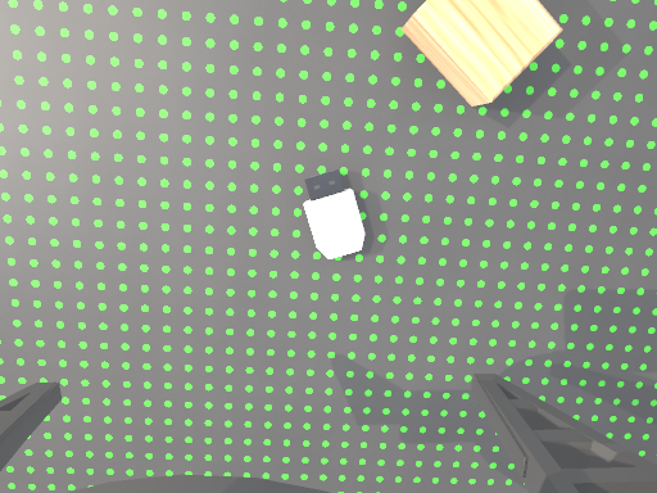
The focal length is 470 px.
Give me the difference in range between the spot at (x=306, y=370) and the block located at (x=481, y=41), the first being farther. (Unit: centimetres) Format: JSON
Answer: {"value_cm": 5.0}
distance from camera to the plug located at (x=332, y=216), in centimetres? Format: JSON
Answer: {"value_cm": 18.7}
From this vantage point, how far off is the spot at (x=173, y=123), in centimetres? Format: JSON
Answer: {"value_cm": 18.5}
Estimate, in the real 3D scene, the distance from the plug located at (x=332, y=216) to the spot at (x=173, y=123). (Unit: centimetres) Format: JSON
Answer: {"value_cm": 7.3}
